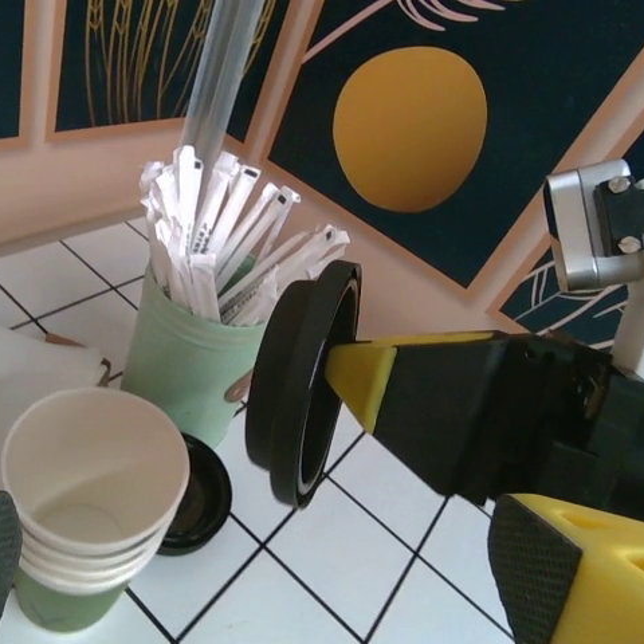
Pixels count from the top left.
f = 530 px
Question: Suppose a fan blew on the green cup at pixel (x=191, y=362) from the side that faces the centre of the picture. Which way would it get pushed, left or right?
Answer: Left.

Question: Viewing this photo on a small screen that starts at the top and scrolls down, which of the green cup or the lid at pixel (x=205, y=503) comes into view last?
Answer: The lid.

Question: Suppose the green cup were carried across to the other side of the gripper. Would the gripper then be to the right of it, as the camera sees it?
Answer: No.

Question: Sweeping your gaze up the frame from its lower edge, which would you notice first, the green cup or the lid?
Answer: The lid.

